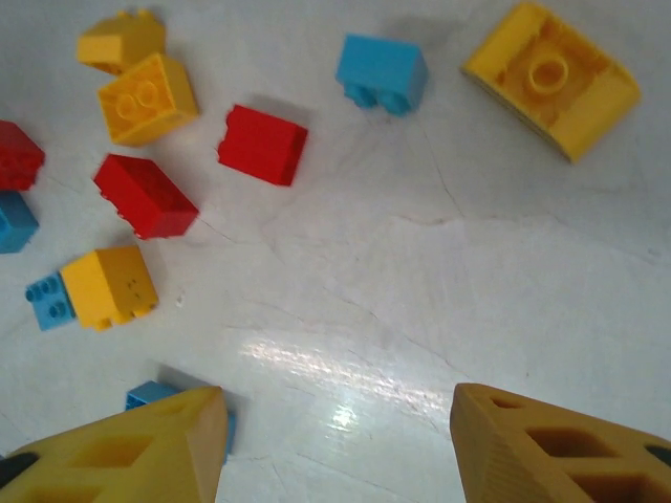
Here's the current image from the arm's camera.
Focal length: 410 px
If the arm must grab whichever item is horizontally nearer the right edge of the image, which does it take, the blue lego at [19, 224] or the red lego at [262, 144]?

The red lego

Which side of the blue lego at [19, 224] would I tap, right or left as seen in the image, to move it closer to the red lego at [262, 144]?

Left

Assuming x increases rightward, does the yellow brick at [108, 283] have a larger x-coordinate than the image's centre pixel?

No

